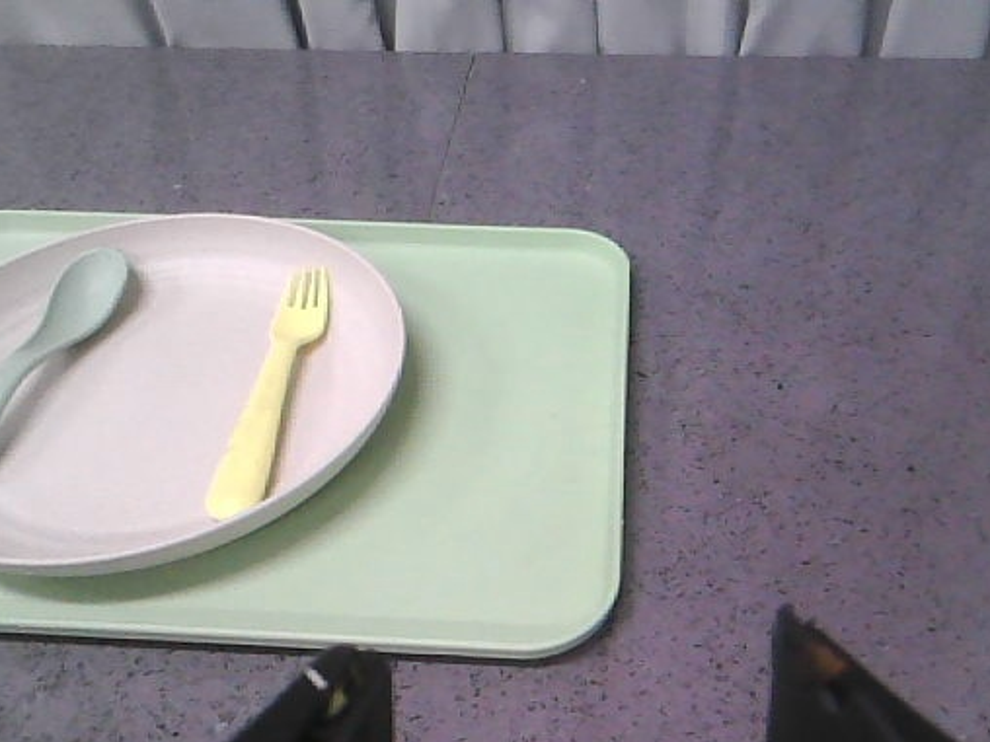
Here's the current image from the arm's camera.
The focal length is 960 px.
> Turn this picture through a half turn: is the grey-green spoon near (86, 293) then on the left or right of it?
right
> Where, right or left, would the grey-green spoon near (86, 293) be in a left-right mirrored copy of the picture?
right
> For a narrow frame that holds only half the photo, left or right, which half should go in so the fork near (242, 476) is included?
left
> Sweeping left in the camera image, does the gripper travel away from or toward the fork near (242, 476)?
toward
